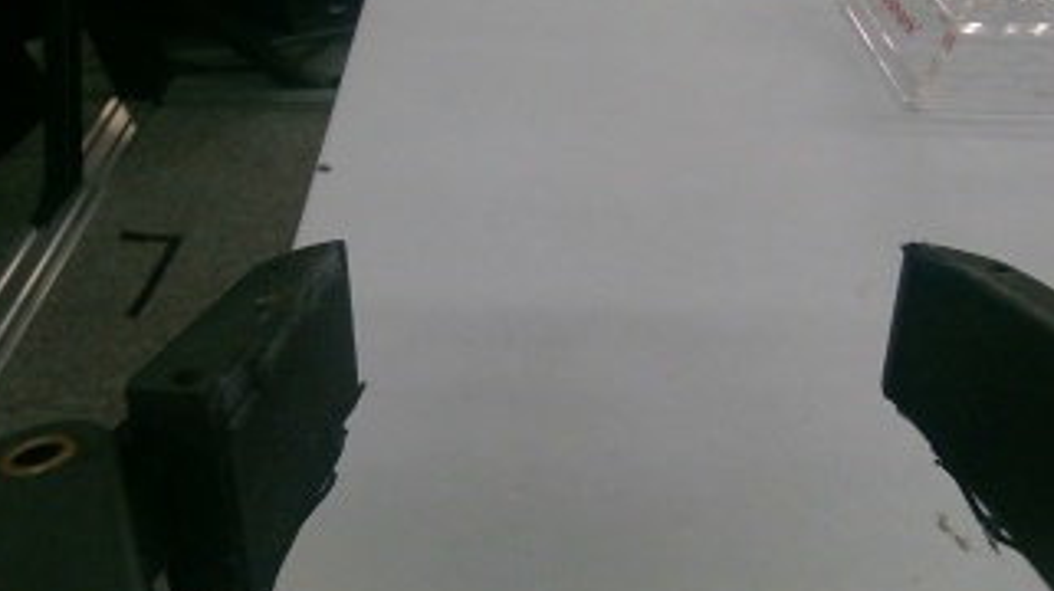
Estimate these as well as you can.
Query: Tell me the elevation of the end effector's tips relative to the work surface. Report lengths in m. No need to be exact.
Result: 0.06
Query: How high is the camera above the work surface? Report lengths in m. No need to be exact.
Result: 0.14
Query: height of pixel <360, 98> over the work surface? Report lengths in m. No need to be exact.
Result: 0.00
